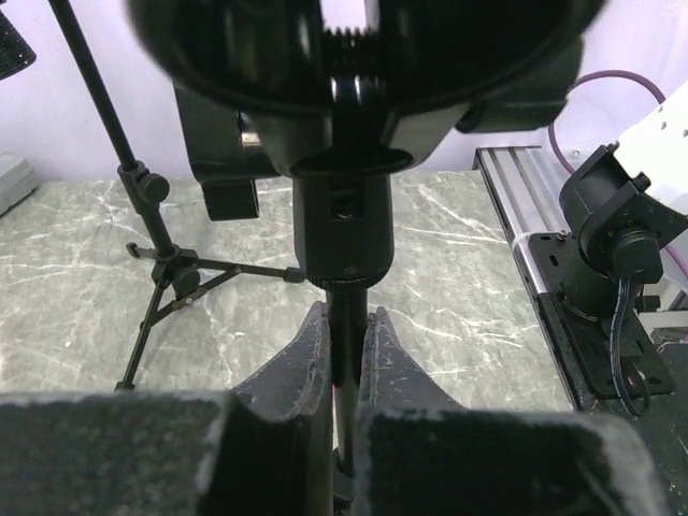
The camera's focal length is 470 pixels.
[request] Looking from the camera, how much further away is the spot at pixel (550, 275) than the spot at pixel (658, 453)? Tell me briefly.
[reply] 12.7 centimeters.
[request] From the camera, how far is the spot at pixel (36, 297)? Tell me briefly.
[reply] 47.8 centimeters, roughly.
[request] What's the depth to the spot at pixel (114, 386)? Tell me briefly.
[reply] Depth: 40.0 centimeters.
